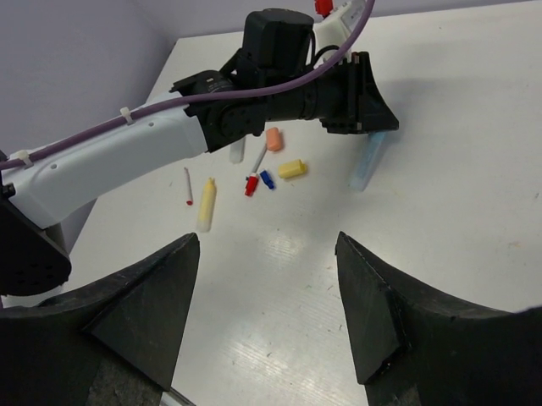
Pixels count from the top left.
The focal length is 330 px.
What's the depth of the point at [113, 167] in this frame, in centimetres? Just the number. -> 31.6
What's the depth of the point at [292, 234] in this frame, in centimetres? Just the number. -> 50.8
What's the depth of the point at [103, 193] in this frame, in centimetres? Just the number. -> 32.6
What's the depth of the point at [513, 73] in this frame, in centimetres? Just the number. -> 44.2
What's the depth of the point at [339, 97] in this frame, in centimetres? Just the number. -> 41.1
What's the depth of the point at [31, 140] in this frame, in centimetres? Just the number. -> 69.1
